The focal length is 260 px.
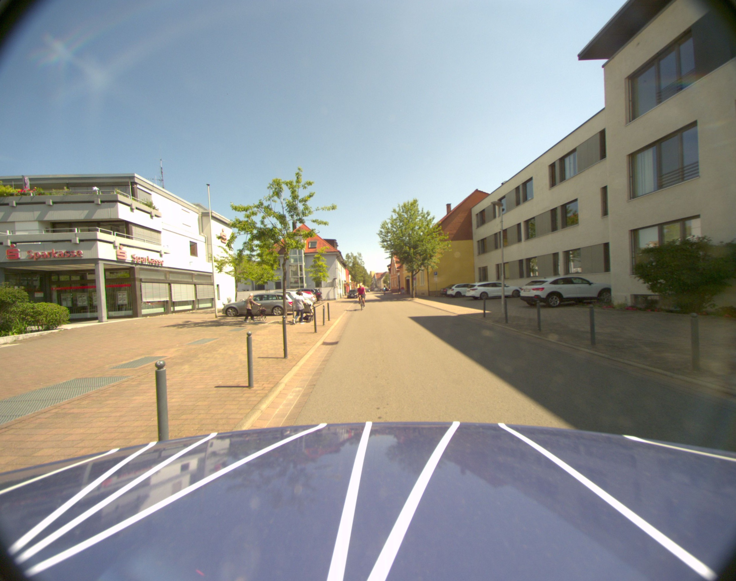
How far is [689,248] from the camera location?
8161 millimetres

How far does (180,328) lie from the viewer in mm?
12180

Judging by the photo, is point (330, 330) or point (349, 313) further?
point (349, 313)

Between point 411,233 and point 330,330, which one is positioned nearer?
point 330,330

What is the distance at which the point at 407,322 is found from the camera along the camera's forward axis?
1164 centimetres

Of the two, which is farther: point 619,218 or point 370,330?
point 619,218

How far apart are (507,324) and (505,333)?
935 mm

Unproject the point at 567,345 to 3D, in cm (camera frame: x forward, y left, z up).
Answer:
(653, -500, -131)

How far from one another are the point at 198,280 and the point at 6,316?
1303cm

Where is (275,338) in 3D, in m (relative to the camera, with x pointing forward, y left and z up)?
(9.35, 3.39, -1.62)

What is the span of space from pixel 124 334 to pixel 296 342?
8310 millimetres

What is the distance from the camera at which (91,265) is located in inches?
550

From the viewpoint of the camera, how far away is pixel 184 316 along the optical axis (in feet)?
58.9

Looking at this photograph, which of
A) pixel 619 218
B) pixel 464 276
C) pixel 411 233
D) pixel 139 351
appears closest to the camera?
pixel 139 351

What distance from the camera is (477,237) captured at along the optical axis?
104 feet

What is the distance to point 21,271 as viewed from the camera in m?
14.6

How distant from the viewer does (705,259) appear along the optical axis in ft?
28.4

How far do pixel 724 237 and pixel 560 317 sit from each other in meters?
5.07

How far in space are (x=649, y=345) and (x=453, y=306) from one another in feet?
41.5

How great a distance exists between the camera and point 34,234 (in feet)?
50.6

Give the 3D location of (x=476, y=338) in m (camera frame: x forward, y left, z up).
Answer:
(7.88, -3.27, -1.38)

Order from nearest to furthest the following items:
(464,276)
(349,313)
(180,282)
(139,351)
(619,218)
(139,351) < (619,218) < (349,313) < (180,282) < (464,276)

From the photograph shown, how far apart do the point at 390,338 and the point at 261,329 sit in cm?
620
